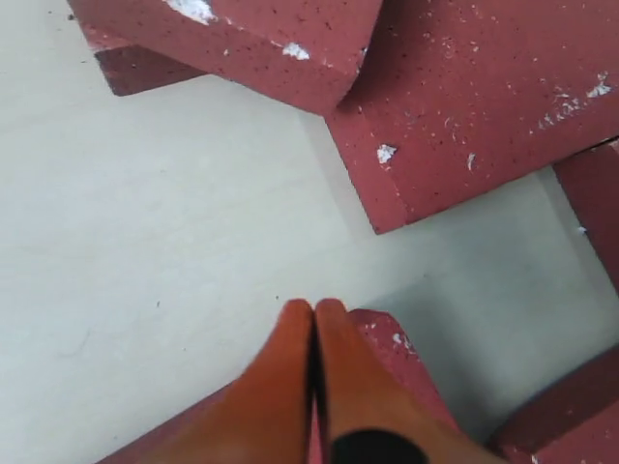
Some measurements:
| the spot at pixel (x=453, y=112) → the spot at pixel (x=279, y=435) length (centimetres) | 21.1 |
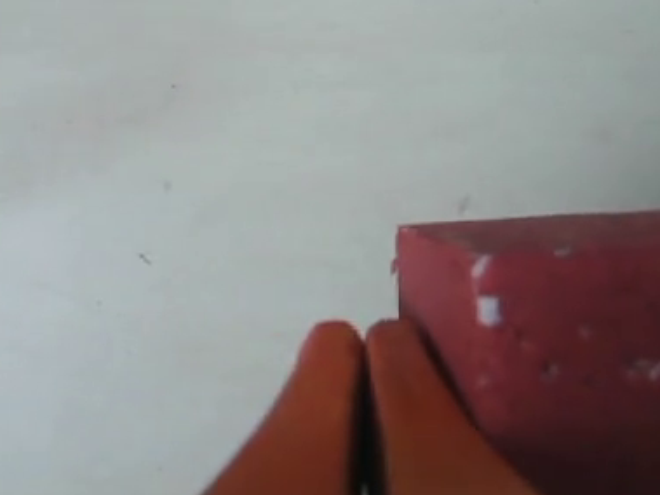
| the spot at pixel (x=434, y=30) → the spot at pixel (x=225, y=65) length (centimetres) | 6.7 |
